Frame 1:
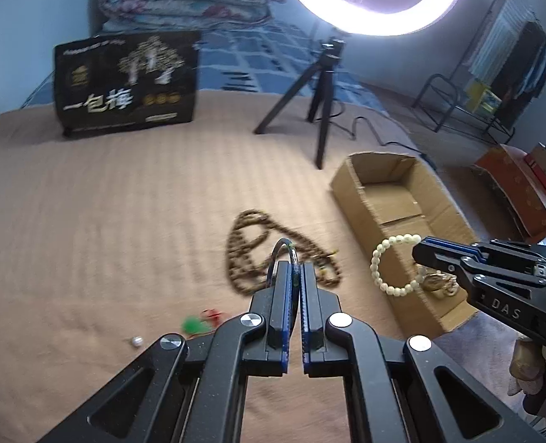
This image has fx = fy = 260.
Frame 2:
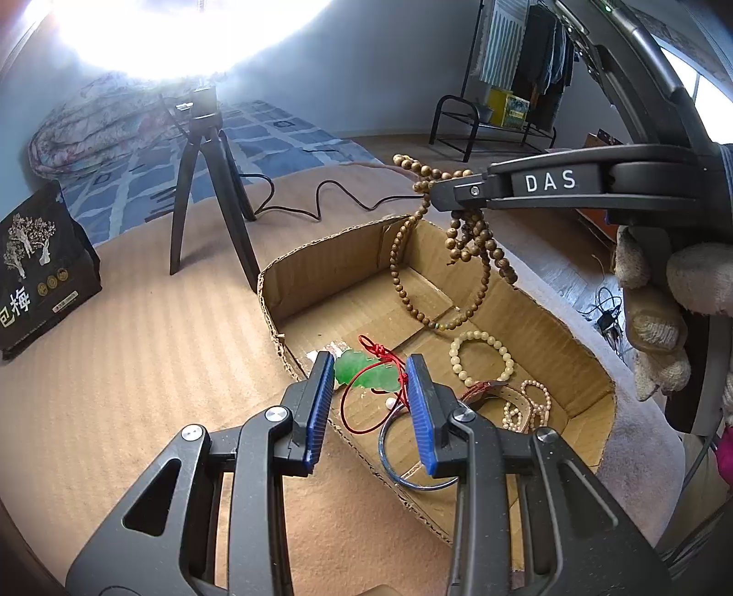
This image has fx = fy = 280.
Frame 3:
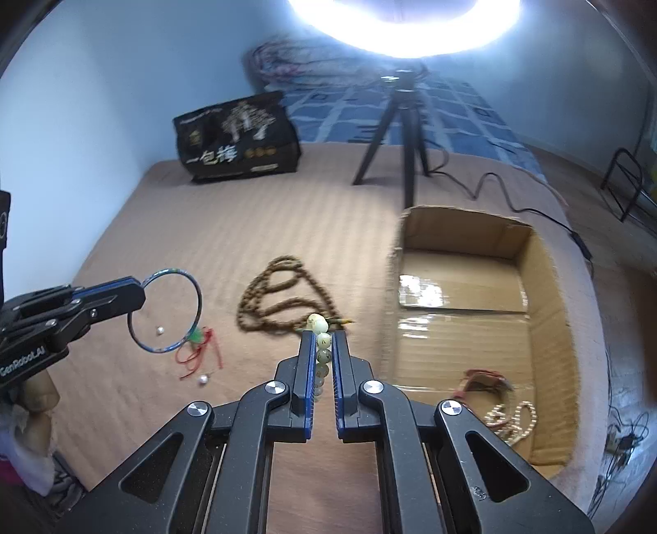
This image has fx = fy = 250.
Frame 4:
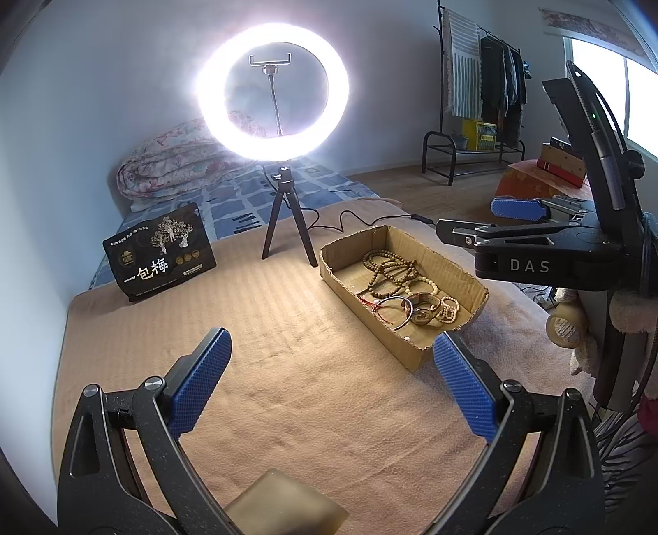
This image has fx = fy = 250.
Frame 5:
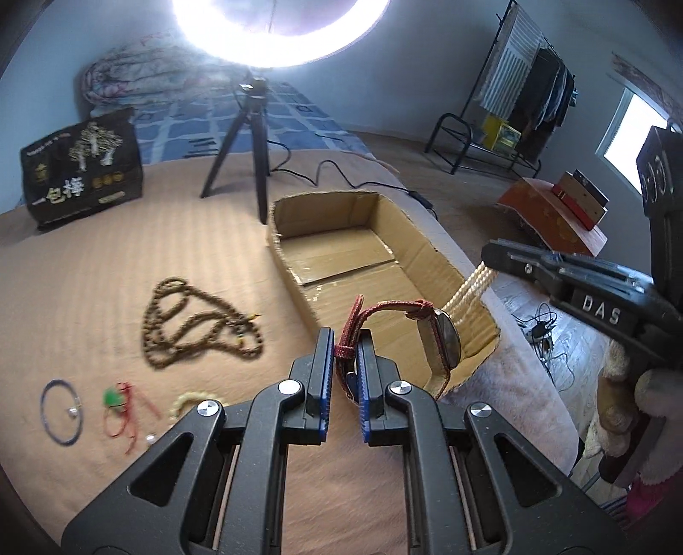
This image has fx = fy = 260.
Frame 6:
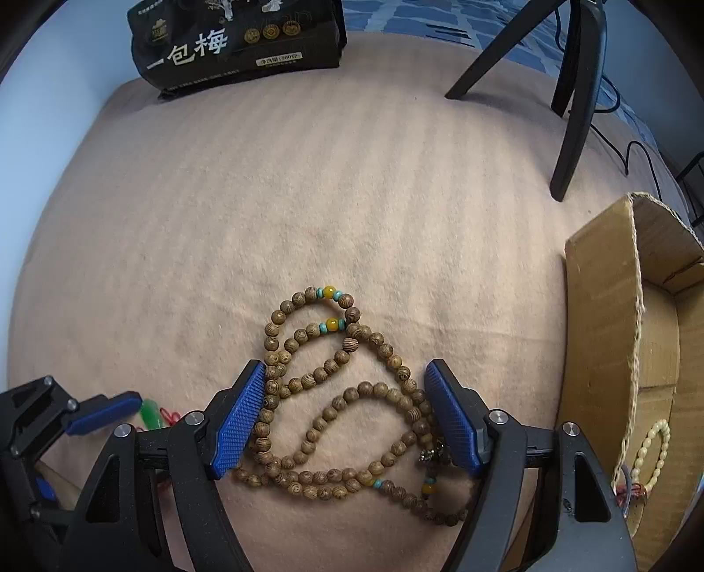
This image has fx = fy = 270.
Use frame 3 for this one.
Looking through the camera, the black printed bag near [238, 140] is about 387 mm away.
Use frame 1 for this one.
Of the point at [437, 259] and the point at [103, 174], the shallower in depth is the point at [437, 259].
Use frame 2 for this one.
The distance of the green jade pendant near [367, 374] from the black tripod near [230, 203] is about 199 mm.
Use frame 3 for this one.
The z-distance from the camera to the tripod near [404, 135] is 265 mm.
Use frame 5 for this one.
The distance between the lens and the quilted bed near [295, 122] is 710 mm.
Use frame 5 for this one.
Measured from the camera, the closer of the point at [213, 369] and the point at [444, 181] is the point at [213, 369].
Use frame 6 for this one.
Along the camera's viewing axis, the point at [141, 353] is 131 mm out.
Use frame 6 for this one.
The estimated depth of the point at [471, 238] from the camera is 132 mm.
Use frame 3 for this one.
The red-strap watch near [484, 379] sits 178 mm from the camera.
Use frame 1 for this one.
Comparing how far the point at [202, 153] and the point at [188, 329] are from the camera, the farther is the point at [202, 153].
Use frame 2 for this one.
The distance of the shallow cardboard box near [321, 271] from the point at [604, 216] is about 1504 mm.
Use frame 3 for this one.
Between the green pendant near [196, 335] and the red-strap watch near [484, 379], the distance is 304 mm.
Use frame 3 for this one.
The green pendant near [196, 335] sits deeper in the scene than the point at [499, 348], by 60 mm.
